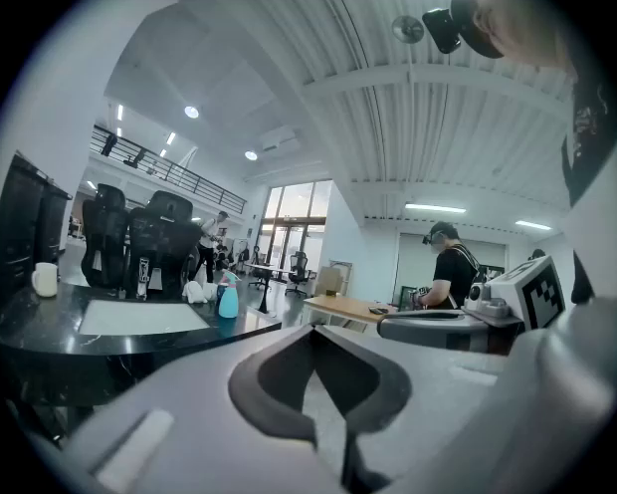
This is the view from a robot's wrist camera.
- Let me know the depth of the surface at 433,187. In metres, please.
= 2.144
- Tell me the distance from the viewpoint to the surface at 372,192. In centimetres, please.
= 269.6
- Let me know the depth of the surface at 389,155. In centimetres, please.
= 189.5
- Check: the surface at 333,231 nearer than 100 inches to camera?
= Nope.
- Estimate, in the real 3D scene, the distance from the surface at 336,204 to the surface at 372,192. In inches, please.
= 89.0
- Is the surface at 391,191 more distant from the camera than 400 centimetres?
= Nope.
